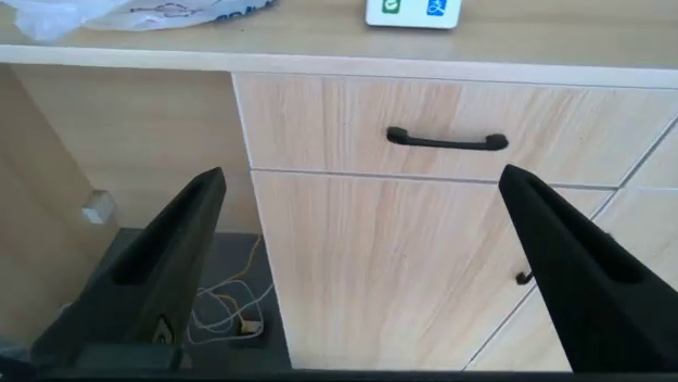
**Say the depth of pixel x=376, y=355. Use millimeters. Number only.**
892

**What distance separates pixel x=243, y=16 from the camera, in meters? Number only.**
0.397

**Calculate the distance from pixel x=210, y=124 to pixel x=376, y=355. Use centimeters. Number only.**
75.4

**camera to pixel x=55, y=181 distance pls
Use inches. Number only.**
42.0

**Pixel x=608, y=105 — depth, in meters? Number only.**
0.366

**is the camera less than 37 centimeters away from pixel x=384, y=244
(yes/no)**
no

